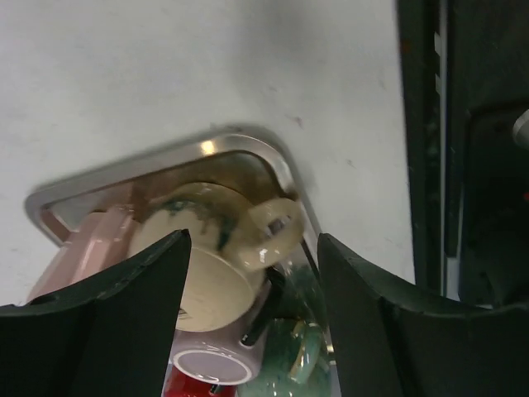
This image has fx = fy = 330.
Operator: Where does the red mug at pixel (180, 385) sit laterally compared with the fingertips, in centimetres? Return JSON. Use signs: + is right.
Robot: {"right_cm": -8.8}
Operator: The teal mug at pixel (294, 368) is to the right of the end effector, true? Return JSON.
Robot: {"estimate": true}
